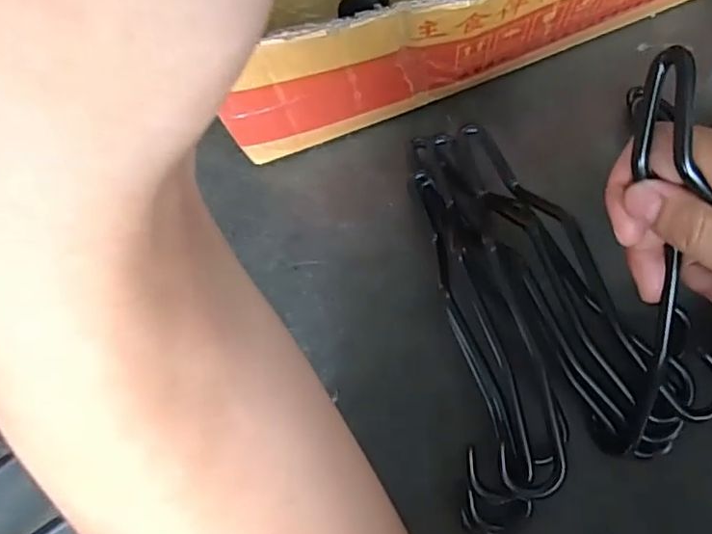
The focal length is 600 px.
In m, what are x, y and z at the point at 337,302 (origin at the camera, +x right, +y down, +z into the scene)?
(-0.009, 0.021, 0.364)

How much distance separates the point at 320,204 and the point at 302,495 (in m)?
0.251

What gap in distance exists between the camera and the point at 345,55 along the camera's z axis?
309 millimetres

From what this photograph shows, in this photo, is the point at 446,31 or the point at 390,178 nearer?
the point at 446,31

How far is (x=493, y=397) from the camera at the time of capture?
11.97 inches

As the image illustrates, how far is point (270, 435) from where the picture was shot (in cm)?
14.5

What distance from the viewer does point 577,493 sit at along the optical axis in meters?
0.305

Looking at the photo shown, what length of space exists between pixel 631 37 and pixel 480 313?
23.9cm

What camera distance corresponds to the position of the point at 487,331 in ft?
0.997

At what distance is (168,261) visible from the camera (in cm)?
10.5

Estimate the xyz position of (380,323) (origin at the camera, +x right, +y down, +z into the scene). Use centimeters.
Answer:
(1.6, 3.3, 35.5)

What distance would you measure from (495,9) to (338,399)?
0.228 m

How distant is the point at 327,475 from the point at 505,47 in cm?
27.7

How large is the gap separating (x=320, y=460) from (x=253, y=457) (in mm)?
30

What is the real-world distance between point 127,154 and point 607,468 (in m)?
0.300

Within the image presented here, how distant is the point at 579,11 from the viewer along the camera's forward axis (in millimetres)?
336

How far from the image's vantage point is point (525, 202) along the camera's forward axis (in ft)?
1.082

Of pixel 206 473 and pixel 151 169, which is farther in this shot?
pixel 206 473

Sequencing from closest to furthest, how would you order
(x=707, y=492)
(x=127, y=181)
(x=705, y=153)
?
(x=127, y=181) < (x=705, y=153) < (x=707, y=492)

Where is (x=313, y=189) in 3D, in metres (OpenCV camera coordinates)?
(-0.025, -0.050, 0.395)

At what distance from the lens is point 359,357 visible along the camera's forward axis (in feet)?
1.150

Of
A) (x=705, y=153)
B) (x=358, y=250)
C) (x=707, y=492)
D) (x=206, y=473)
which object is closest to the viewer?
(x=206, y=473)

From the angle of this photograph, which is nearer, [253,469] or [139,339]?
[139,339]
